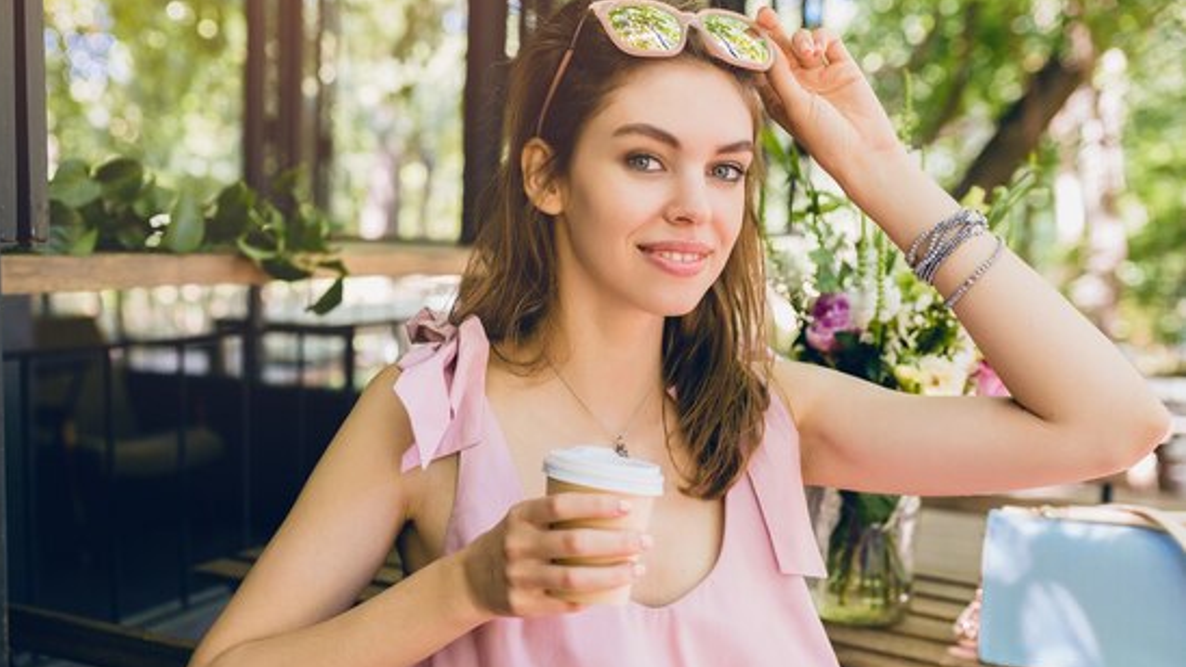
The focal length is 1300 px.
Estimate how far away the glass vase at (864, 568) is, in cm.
227.3
